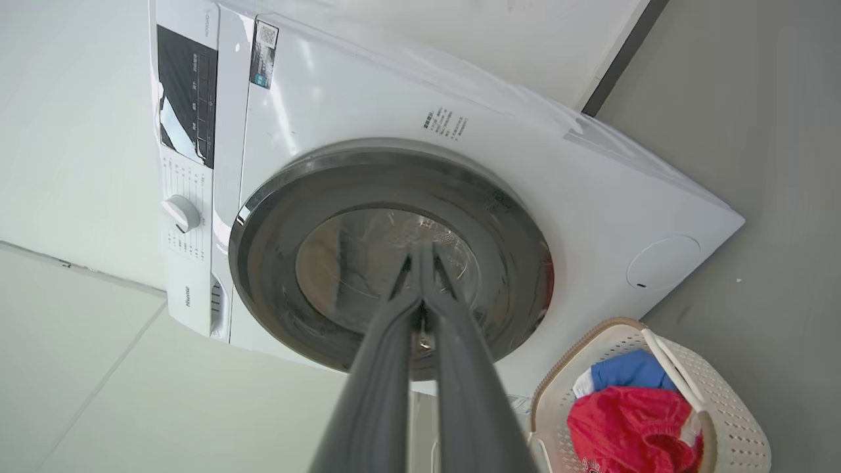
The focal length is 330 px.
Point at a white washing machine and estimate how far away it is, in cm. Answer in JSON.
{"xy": [351, 148], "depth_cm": 36.7}
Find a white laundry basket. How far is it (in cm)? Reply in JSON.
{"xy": [737, 449], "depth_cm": 32.8}
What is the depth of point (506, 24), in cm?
82.9
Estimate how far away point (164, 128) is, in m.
0.42
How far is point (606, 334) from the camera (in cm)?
50.8
